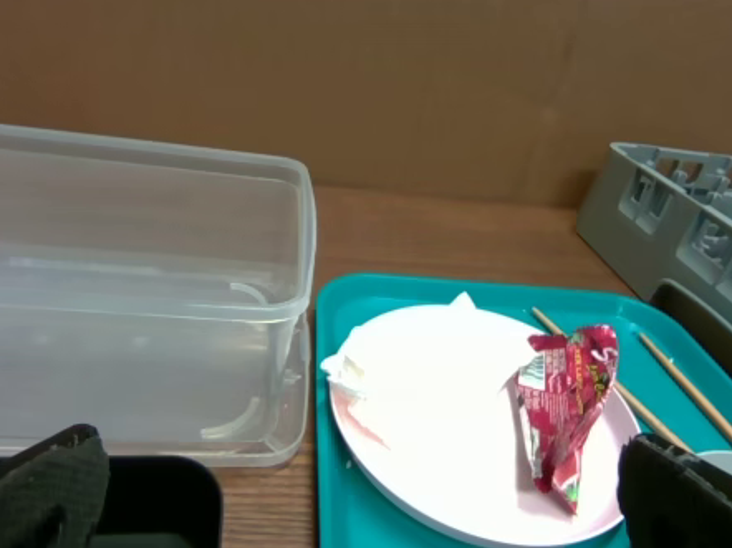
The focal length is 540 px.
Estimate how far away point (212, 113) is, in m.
0.562
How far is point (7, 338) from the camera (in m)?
0.227
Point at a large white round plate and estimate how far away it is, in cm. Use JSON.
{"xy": [457, 484], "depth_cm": 28.7}
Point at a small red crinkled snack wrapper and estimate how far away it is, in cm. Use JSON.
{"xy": [565, 381], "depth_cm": 33.7}
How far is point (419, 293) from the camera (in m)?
0.437
